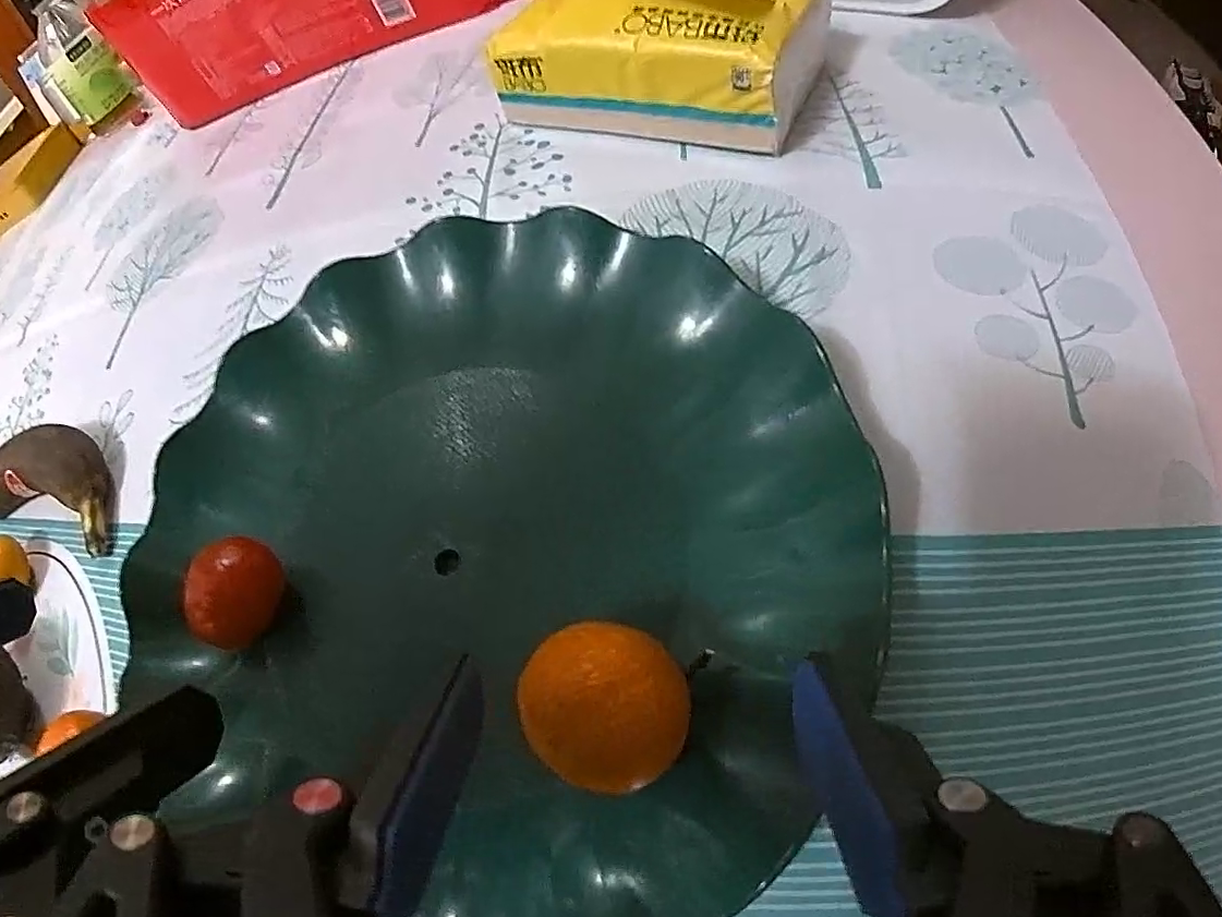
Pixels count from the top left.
### Which way should the wrist camera pan, right or left, to bring the red tomato @ (234,589) to the middle of the image?
left

### In top-left-origin pixel coordinates, would checking whether the y of the yellow tissue pack exceeds the y of the orange @ (603,707) return true?
no

### To shrink the gap between the red tomato @ (234,589) and the yellow tissue pack, which way in the picture should the red tomato @ (234,589) be slid, right or left?
right

### Trimming the image from the top edge downward, which of the orange @ (603,707) or the yellow tissue pack stays visible longer?
the orange

